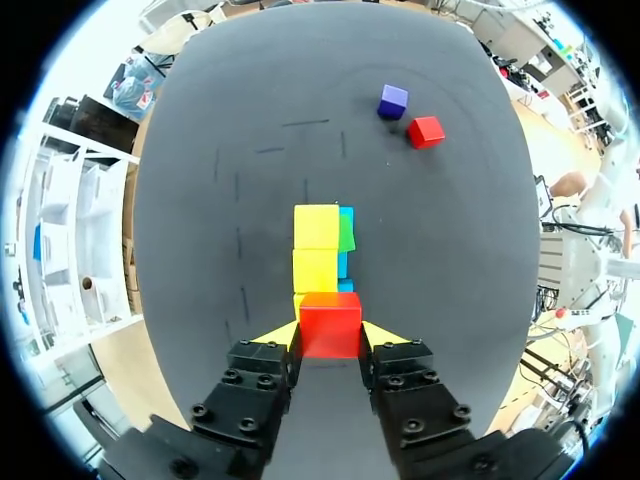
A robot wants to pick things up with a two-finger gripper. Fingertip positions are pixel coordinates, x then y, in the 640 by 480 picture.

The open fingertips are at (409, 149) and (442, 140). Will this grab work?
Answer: Yes

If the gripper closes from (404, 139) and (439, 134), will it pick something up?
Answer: Yes

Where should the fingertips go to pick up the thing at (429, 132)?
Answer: [[402, 127], [440, 145]]

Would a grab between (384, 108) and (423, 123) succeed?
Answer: No

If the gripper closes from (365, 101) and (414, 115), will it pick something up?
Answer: Yes

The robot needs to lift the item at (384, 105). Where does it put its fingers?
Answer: [[371, 100], [410, 112]]

